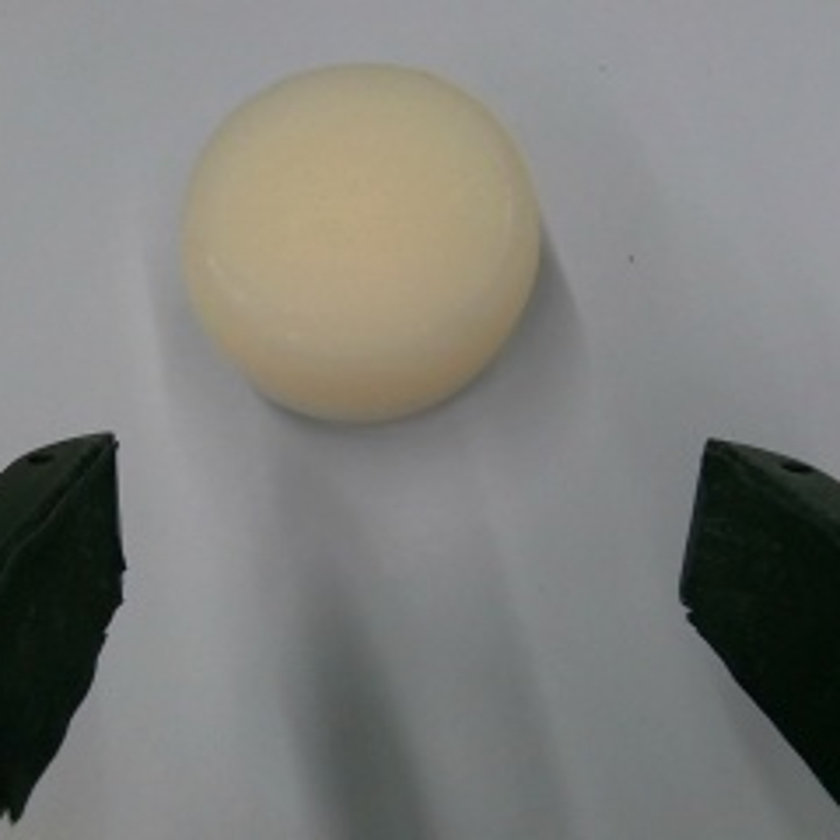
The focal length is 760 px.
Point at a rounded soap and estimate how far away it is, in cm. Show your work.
Pixel: (362, 215)
Edge pixels: (183, 245), (537, 245)
Span in pixels = 537 - 183 = 354 px
Physical span ~ 6.1 cm
Depth = focal length * physical span / span in pixels = 760 * 6.1 / 354 = 13.1 cm
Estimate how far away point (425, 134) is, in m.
0.13
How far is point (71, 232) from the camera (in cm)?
17.7
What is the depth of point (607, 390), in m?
0.16
